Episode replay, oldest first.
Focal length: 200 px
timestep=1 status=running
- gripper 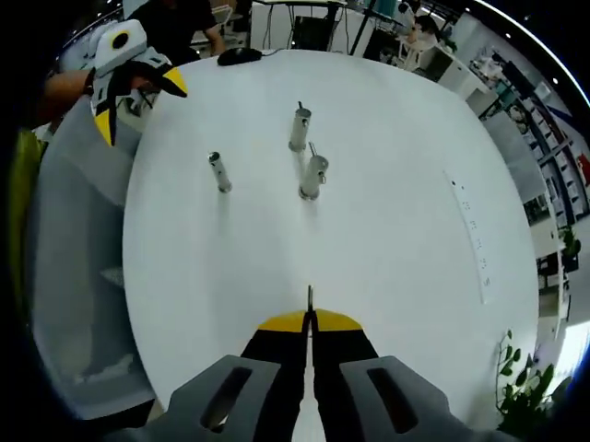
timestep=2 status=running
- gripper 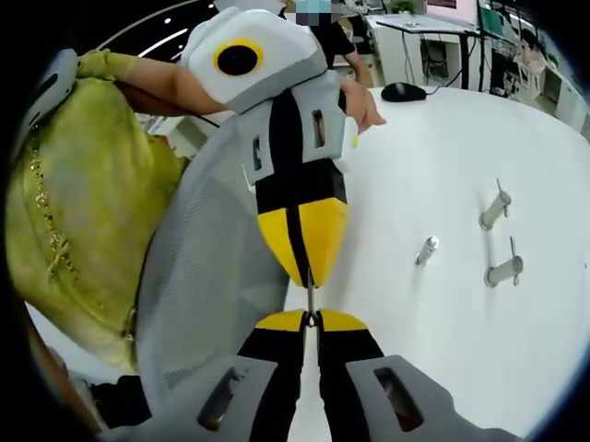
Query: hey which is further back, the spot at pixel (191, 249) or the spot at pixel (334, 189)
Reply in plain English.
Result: I think the spot at pixel (191, 249).
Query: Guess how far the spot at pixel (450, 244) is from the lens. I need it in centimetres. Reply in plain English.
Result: The spot at pixel (450, 244) sits about 19.5 cm away.
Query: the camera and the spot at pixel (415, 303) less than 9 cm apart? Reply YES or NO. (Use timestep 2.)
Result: NO.
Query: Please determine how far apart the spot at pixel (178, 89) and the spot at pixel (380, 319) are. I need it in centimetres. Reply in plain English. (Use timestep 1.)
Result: ~36.1 cm
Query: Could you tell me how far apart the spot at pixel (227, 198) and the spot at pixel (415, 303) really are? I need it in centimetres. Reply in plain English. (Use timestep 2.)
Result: Best guess: 26.6 cm.
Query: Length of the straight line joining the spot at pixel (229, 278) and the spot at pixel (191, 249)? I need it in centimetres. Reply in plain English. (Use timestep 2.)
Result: That's roughly 6.4 cm.
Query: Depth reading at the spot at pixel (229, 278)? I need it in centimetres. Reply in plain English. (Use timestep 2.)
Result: Somewhere near 23.7 cm.
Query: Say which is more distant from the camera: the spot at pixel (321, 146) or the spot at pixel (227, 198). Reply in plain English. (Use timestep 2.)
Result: The spot at pixel (227, 198).
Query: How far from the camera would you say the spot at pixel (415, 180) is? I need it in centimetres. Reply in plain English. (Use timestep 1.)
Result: I'd say 28.9 cm.
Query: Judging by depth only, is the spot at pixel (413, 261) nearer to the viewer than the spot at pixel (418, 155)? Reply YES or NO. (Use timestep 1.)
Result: YES.
